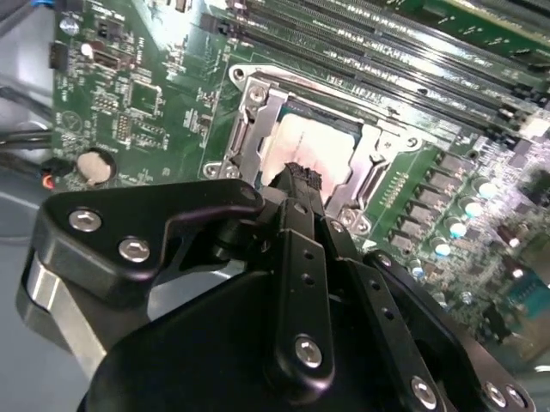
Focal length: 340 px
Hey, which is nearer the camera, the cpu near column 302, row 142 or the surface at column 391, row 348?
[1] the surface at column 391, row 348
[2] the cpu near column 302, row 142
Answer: [1]
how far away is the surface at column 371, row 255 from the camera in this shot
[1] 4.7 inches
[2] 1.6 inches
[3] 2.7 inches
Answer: [1]
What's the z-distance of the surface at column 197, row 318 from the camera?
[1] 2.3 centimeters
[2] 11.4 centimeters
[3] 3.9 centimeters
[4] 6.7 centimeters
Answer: [4]
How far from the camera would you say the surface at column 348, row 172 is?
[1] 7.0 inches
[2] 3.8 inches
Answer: [1]
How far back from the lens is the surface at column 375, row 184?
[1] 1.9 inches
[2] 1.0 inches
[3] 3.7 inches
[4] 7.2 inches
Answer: [4]
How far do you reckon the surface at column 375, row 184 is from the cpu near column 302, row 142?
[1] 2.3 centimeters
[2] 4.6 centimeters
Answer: [2]
